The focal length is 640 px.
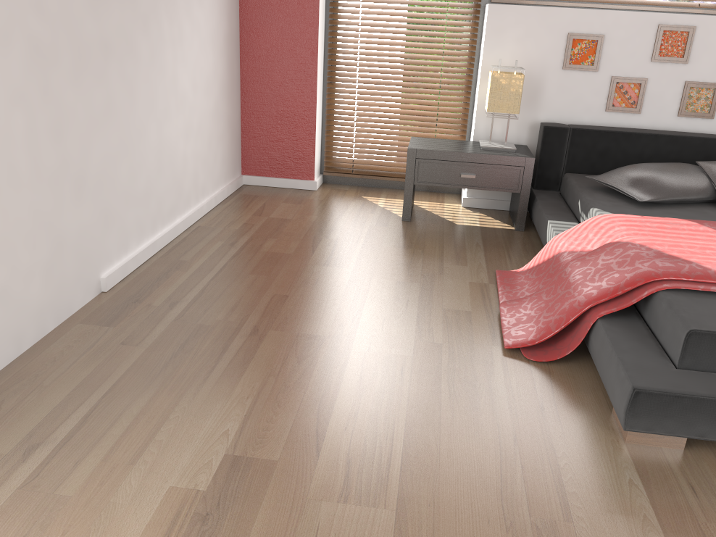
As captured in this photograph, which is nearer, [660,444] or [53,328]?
[660,444]

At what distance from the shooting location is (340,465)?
5.46 ft

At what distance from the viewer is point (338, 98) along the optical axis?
4.31 meters

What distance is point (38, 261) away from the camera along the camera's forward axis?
215 centimetres

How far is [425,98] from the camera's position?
13.7ft

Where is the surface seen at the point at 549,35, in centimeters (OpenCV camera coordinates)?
(110, -134, 370)

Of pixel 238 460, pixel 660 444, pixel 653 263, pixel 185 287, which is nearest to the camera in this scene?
pixel 238 460

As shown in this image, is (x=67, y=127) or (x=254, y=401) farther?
(x=67, y=127)

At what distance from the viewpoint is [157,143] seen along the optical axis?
117 inches

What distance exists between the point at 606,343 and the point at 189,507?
132 centimetres

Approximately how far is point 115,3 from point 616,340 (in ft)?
7.22

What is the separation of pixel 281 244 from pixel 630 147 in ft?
6.80

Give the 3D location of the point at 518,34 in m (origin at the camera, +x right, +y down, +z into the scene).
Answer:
(0.93, -1.35, 3.71)

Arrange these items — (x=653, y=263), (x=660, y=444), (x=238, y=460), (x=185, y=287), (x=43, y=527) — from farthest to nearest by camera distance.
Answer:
(x=185, y=287)
(x=653, y=263)
(x=660, y=444)
(x=238, y=460)
(x=43, y=527)

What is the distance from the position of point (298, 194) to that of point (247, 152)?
46 centimetres

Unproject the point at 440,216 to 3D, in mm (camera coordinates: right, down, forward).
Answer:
(500, -314, 3869)

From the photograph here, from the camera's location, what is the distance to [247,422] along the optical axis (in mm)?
1819

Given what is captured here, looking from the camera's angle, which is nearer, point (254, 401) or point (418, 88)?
point (254, 401)

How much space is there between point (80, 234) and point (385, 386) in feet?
4.20

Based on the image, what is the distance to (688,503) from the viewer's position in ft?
5.24

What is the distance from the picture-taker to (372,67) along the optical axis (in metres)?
4.14

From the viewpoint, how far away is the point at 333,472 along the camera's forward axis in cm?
164

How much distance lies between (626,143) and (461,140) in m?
1.03
